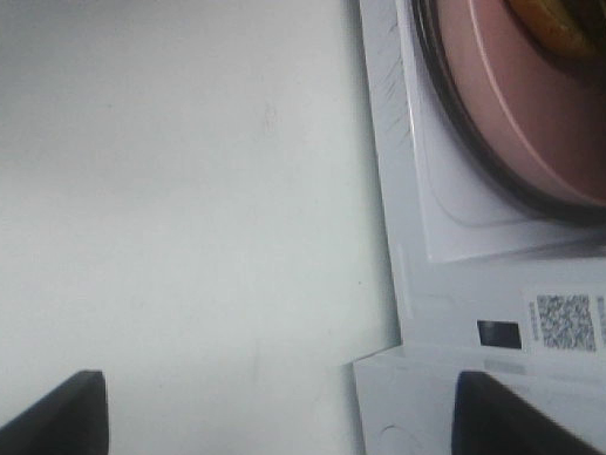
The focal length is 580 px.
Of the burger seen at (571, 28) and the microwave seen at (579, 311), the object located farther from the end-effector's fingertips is the burger.
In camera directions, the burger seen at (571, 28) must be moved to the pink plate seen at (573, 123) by 0.6 inches to the right, 1.7 inches down and 1.1 inches forward.
